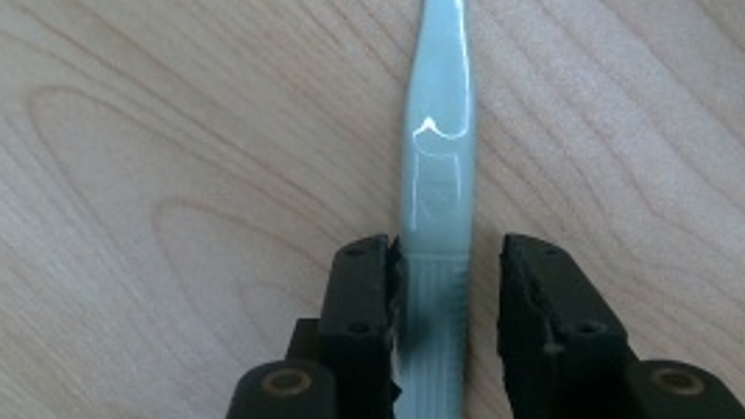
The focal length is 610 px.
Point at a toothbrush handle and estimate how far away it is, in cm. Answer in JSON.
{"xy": [436, 199], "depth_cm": 10.6}
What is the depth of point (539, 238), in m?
0.109
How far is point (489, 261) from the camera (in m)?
0.109
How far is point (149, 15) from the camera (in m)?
0.104
